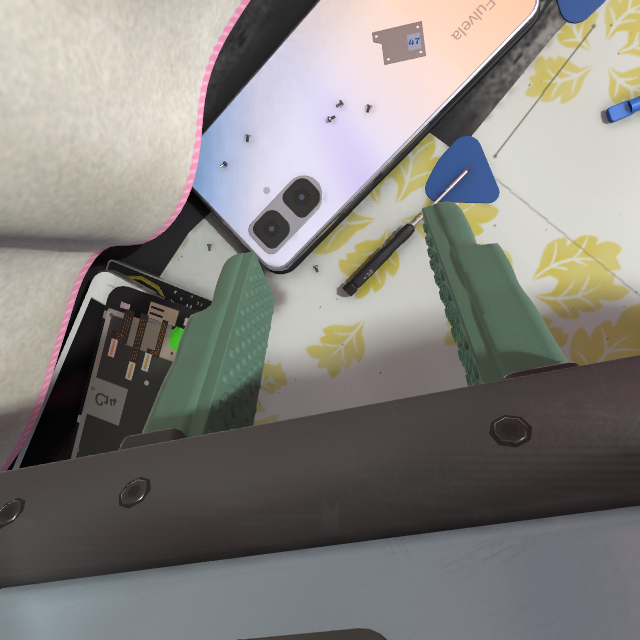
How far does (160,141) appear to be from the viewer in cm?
17.8

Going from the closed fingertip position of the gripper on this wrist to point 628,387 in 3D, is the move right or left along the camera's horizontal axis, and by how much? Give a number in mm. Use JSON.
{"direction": "right", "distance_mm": 30}

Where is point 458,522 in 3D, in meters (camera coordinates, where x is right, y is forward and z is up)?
(0.015, 0.051, -0.021)

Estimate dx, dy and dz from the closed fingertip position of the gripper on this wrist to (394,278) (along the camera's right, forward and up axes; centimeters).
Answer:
(2.8, 7.6, 0.0)

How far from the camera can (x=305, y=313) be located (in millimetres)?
236

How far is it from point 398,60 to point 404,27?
14 mm

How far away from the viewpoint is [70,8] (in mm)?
123

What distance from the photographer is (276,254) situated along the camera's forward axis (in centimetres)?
22.7

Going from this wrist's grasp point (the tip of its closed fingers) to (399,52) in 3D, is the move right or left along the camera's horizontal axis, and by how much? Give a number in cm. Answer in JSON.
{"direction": "right", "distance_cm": 2.7}

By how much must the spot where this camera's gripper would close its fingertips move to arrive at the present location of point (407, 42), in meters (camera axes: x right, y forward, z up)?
(0.030, 0.057, 0.100)

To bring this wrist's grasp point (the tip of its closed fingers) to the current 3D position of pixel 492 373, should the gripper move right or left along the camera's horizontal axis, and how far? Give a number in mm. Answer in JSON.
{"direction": "right", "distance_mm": 22}

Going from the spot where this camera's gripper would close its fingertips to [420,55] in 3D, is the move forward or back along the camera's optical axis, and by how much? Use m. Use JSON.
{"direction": "forward", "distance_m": 0.056}

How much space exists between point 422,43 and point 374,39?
0.021 meters

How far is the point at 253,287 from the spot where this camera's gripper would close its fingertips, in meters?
0.030

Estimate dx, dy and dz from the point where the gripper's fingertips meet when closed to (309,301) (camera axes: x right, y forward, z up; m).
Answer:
(-0.012, 0.084, -0.011)

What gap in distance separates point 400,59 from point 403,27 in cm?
1.3

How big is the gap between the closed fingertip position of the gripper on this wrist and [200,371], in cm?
6.4

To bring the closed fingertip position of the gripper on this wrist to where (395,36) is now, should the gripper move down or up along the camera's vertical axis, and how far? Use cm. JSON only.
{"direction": "up", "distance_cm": 10.3}

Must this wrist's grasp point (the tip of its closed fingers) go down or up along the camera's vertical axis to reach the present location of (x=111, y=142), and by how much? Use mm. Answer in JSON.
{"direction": "up", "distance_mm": 37}

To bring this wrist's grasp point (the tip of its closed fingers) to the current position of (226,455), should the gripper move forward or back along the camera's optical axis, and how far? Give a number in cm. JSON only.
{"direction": "back", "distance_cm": 8.4}
